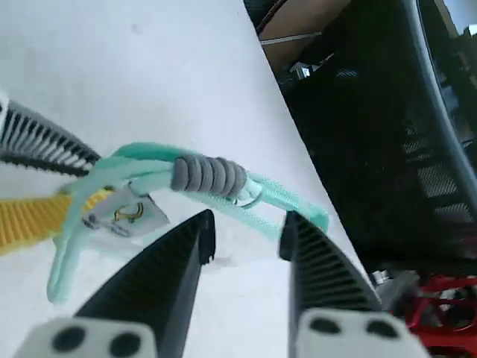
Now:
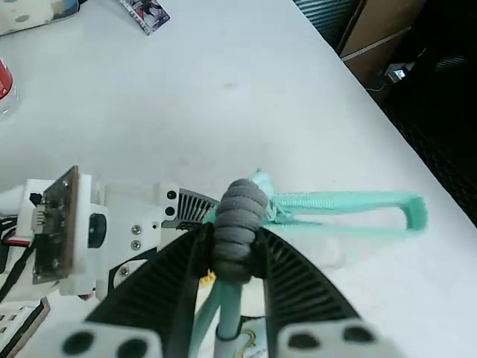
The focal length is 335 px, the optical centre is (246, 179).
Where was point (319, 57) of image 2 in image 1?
[237, 33]
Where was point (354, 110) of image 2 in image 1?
[260, 96]
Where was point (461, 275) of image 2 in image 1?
hidden
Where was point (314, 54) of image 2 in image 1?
[233, 28]
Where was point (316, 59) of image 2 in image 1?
[234, 33]
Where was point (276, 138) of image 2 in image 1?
[179, 105]
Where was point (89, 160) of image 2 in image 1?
out of view
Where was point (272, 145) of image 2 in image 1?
[172, 112]
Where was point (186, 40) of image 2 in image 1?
out of view
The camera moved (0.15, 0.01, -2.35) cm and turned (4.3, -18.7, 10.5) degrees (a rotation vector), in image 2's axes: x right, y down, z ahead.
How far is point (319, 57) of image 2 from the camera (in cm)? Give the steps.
In image 1: (237, 33)
Lens distortion: small
Without the rotation = (237, 33) rotated by (-4.3, 18.7, -10.5) degrees = (322, 52)
Parallax in y = 52 - 57 = -5 px, too small to triangulate
Depth ≈ 55.5 cm
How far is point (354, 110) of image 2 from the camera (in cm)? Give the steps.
In image 1: (260, 96)
Lens distortion: small
Without the rotation = (260, 96) rotated by (-4.3, 18.7, -10.5) degrees = (359, 106)
Parallax in x = 359 - 354 = 5 px, too small to triangulate
Depth ≈ 52.9 cm
